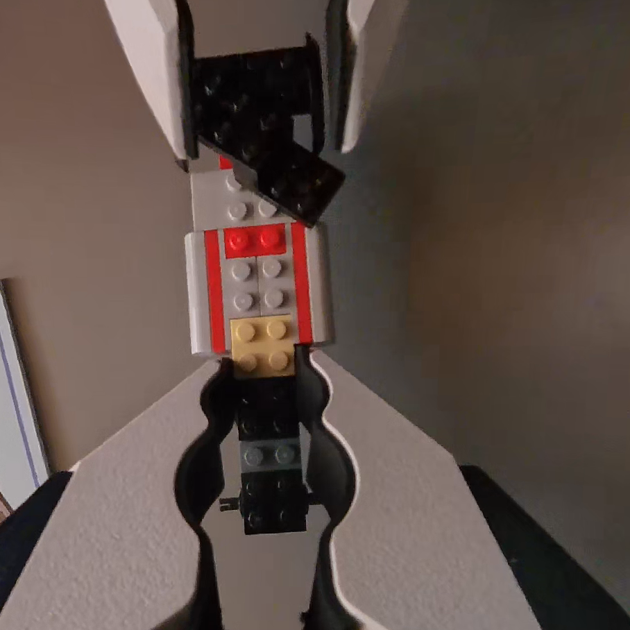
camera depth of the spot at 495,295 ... 18.0 cm.
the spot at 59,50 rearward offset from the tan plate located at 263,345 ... 4.3 cm.
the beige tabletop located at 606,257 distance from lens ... 18.4 cm.
